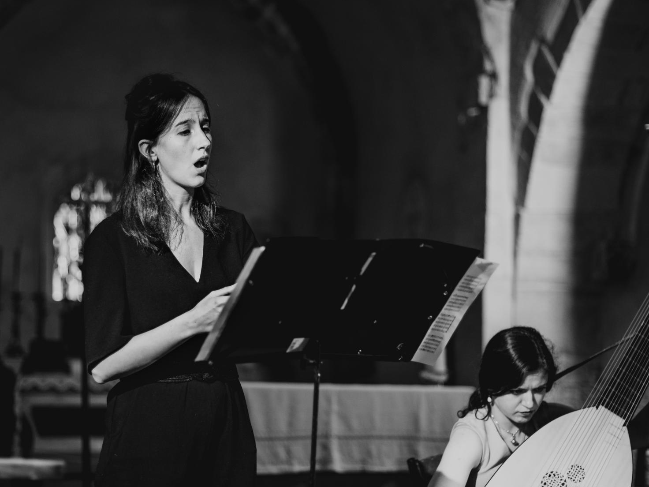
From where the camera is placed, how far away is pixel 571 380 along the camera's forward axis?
1330 centimetres

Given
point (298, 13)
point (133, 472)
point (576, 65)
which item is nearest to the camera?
point (133, 472)

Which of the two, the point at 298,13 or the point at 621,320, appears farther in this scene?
the point at 298,13

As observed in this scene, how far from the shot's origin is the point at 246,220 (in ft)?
16.0

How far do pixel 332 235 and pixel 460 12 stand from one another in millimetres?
8451

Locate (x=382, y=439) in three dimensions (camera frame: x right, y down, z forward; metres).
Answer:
(0.31, 1.04, 11.01)

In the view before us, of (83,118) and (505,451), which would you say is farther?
(83,118)

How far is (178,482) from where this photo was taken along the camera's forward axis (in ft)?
14.1

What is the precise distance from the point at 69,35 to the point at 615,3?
468 inches

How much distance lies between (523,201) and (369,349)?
9.14 meters

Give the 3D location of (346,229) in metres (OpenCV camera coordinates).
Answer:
(0.25, -0.16, 23.37)

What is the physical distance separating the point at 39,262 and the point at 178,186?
18.6m

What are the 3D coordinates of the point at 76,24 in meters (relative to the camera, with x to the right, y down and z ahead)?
(-2.80, -2.47, 23.41)

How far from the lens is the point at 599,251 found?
1377 centimetres

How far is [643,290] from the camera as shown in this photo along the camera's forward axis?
46.4 ft

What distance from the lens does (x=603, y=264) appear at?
44.9 feet

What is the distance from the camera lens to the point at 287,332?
4.69 m

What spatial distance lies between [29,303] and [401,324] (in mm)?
17818

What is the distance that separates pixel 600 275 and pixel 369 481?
337 centimetres

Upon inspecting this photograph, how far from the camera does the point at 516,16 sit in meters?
14.4

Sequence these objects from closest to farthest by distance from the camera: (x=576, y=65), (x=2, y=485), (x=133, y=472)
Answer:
(x=133, y=472) → (x=576, y=65) → (x=2, y=485)

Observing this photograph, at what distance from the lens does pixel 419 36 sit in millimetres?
17808

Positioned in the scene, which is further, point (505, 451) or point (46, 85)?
point (46, 85)
